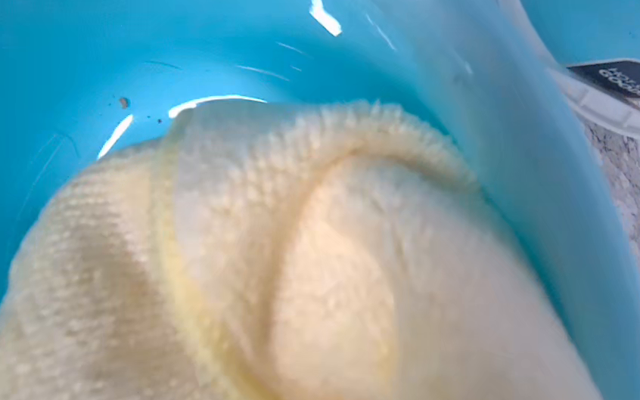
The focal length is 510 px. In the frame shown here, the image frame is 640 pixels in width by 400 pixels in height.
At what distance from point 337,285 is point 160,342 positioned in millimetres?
27

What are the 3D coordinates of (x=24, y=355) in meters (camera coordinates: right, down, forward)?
(-0.039, 0.019, 0.084)

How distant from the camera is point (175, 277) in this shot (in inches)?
3.12

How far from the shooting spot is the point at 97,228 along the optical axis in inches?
3.43

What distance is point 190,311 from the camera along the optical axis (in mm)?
79

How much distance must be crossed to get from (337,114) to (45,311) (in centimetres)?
4.9

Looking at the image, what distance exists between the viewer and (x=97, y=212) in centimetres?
8.7

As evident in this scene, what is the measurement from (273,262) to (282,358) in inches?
0.52

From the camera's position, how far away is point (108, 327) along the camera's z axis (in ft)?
0.28

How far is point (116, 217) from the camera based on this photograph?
86 mm

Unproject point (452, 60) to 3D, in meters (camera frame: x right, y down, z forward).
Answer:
(0.019, -0.019, 0.070)

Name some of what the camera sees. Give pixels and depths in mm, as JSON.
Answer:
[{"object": "cloth", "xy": [226, 326], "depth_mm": 78}]

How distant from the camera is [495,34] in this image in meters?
0.07

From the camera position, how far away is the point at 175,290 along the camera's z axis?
0.262 feet
